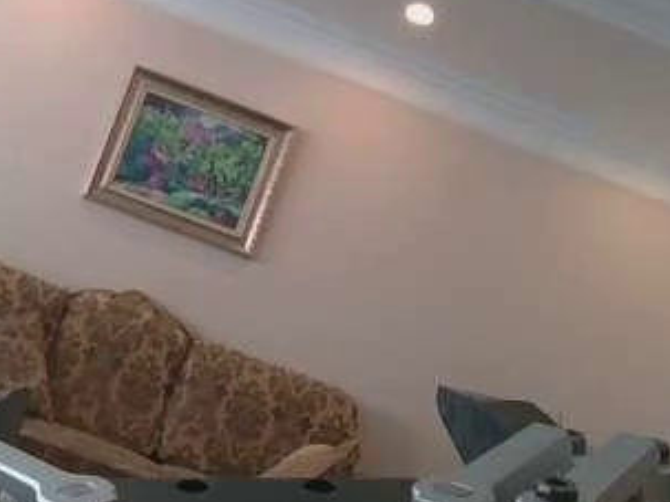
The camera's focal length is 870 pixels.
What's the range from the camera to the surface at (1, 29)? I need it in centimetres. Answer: I'd say 370.5 cm.
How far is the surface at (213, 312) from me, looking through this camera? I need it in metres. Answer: It's roughly 3.863 m from the lens.
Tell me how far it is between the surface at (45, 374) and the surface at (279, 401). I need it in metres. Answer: 0.953 m or so.
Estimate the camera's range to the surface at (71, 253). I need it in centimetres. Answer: Depth: 372.2 cm.
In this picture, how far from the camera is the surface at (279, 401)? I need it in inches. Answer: Approximately 141.0 in.
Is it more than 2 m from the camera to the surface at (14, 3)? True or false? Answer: True.
